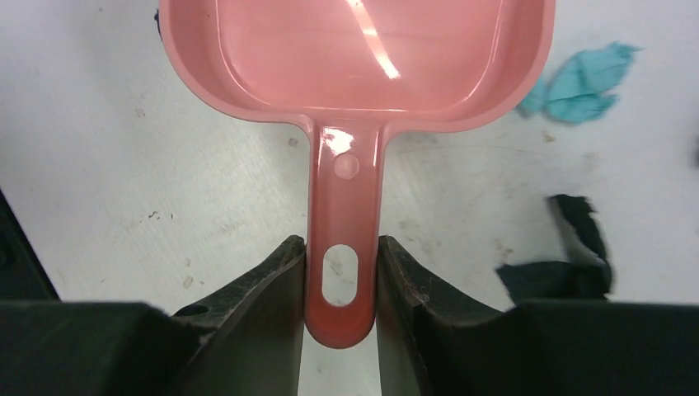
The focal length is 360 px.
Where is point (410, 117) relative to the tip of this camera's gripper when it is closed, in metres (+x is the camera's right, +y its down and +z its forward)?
(0.030, -0.052, 0.003)

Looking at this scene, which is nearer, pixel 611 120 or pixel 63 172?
pixel 611 120

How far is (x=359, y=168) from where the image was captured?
5.10 inches

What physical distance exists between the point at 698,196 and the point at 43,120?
1.725 ft

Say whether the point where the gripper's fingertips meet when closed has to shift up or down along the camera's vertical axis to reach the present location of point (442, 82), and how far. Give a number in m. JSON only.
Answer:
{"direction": "up", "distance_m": 0.067}

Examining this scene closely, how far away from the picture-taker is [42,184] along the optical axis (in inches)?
11.59

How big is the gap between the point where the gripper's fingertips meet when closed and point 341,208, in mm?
24

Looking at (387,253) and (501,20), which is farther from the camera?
(501,20)

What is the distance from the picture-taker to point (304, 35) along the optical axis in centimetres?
15.2

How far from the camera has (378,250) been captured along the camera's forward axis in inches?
5.05

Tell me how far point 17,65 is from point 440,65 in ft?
1.12

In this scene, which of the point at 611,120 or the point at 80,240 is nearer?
the point at 611,120

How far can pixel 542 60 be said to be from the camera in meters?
0.14

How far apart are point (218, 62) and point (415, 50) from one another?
0.08 meters

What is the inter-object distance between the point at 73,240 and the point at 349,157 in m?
0.29

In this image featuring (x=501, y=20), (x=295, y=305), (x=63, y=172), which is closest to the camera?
(x=295, y=305)

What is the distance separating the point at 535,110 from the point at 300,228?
0.663 feet

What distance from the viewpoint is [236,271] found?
0.29 meters

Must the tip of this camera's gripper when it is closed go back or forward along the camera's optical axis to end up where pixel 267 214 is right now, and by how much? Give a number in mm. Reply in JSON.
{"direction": "forward", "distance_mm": 139}

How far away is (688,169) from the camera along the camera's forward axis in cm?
27.2

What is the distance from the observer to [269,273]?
0.10 m

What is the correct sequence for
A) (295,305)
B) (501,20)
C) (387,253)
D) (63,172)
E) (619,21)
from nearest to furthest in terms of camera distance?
(295,305), (387,253), (501,20), (619,21), (63,172)

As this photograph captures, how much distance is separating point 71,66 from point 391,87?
0.928 feet

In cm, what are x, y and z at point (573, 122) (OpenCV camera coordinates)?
(17.5, -5.8, 27.3)

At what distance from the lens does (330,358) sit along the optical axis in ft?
0.97

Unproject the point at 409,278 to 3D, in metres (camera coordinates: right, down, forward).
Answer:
(0.016, 0.021, 0.093)

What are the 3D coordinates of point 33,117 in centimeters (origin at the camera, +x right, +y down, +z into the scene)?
(-25.8, -6.6, 29.0)
